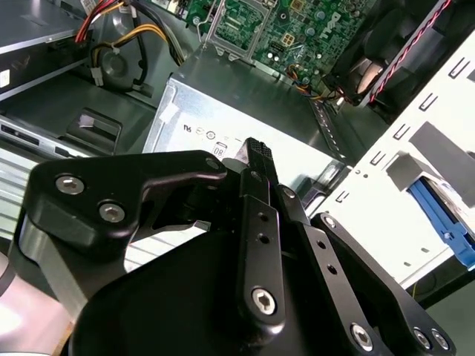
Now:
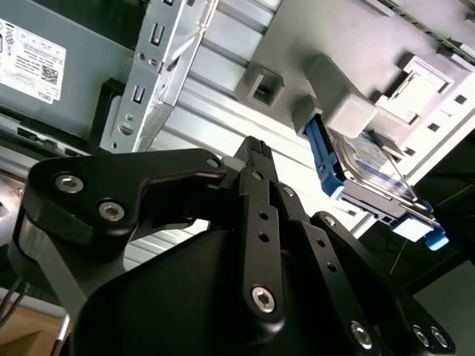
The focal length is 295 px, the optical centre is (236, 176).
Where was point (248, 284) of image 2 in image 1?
on the gripper
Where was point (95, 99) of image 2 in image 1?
hidden
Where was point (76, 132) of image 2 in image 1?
hidden
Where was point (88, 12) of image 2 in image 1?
[285, 116]
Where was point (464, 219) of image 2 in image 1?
out of view
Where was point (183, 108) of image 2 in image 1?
hidden
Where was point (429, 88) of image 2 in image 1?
out of view
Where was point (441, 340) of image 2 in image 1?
on the gripper
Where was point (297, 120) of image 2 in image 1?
[396, 177]
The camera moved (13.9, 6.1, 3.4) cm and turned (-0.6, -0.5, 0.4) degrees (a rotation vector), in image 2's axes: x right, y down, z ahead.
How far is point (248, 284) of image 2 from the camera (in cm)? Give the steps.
Same point in image 1: it moves with the camera, so can't triangulate
Depth ≈ 6.5 cm
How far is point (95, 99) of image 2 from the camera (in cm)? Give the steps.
Same point in image 1: hidden, so can't triangulate
Depth ≈ 19.7 cm
